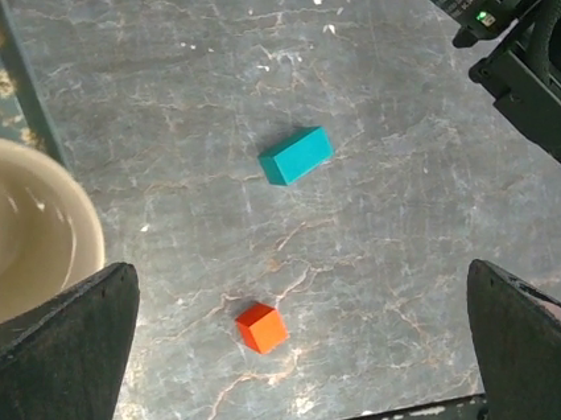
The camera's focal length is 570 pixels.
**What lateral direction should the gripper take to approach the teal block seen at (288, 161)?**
left

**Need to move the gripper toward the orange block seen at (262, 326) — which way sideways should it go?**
left

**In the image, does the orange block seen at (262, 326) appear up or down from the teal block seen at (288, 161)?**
down

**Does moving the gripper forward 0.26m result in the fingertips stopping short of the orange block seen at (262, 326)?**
nope

